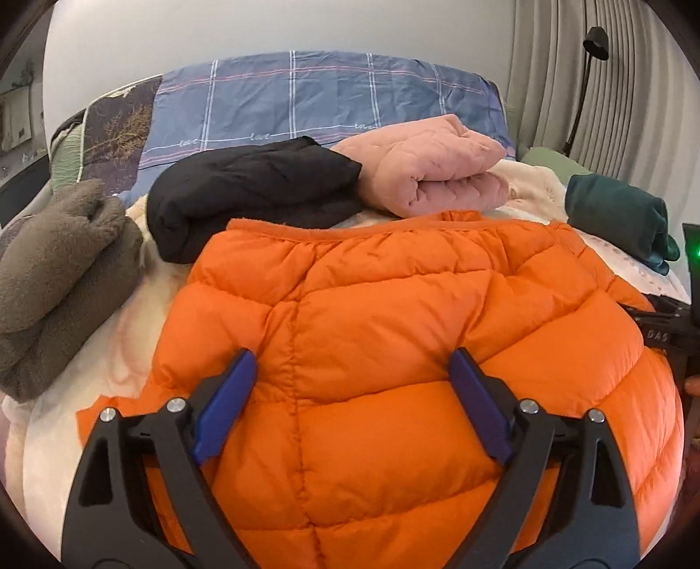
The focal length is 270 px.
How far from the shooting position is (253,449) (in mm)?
83

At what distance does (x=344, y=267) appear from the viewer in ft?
0.457

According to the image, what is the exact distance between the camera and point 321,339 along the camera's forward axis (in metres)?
0.113

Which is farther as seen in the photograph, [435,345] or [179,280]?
[179,280]

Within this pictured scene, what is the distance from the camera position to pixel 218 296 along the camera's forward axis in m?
0.124

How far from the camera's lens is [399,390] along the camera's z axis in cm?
10.6

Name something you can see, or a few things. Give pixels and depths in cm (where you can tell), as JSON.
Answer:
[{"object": "folded pink quilted garment", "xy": [434, 171], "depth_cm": 28.0}, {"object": "orange puffer jacket", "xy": [394, 350], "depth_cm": 11.0}, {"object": "brown fleece", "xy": [56, 272]}, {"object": "folded black garment", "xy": [249, 197], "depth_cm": 23.4}]

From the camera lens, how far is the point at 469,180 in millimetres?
328

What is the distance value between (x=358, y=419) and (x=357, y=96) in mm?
1020

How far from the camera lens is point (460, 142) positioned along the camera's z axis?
11.53 inches

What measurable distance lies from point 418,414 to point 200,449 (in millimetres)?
78

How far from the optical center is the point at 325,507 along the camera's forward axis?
2.71 inches

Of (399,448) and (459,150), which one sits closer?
(399,448)

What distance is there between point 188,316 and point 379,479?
0.353 ft

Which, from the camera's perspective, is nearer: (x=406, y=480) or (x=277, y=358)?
(x=406, y=480)

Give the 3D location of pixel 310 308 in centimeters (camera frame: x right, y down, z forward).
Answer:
(-1.9, 1.3, 12.2)

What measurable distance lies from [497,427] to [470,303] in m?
0.069

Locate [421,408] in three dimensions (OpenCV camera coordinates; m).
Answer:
(0.028, 0.051, 0.096)
